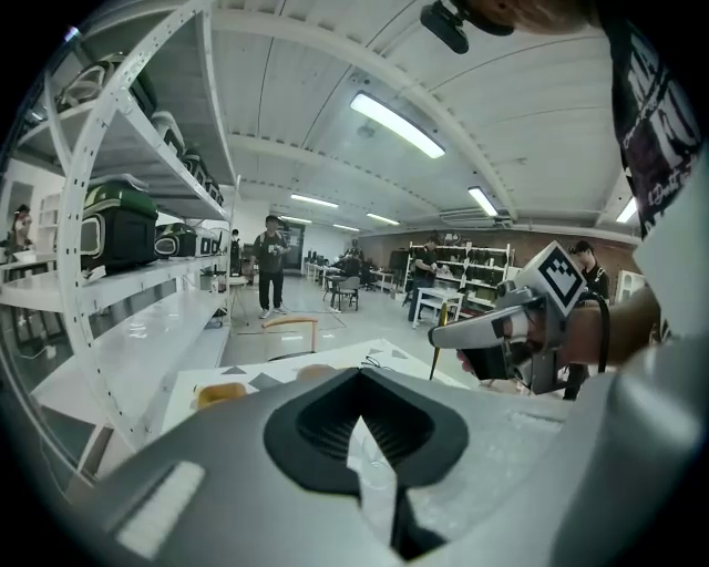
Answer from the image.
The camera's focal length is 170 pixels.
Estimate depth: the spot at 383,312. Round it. 363 cm
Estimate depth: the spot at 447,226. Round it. 428 cm
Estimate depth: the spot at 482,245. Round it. 361 cm
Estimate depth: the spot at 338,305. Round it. 351 cm
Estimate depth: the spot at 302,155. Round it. 233 cm
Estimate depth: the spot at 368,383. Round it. 9 cm
